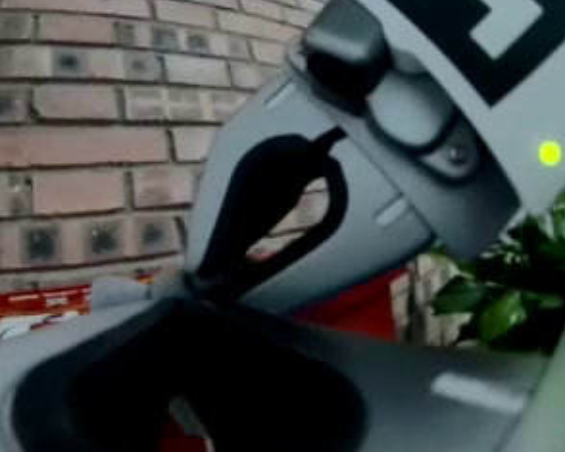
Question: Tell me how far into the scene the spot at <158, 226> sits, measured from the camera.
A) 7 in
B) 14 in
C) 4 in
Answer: B) 14 in

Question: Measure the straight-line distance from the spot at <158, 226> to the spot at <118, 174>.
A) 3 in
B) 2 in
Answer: A) 3 in

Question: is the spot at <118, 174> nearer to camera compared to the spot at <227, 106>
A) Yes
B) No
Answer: A) Yes

